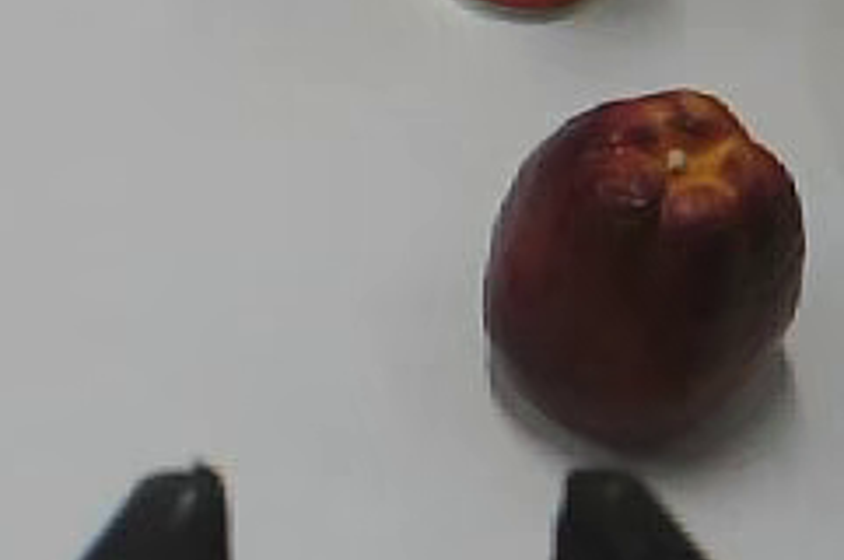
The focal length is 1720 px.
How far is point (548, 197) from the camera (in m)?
0.35
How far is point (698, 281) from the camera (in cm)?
33.5
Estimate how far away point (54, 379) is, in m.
0.39
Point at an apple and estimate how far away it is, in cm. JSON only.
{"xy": [649, 267], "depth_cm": 33.4}
